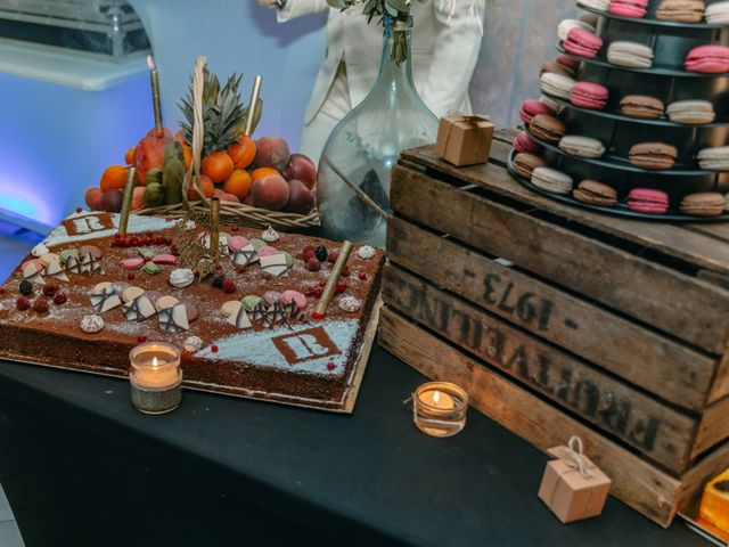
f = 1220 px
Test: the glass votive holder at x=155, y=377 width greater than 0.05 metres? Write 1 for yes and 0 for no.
1
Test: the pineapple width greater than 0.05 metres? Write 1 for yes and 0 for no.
1
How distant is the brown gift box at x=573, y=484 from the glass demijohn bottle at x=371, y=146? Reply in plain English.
0.67 metres
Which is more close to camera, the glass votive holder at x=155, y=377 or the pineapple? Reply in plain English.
The closer one is the glass votive holder.
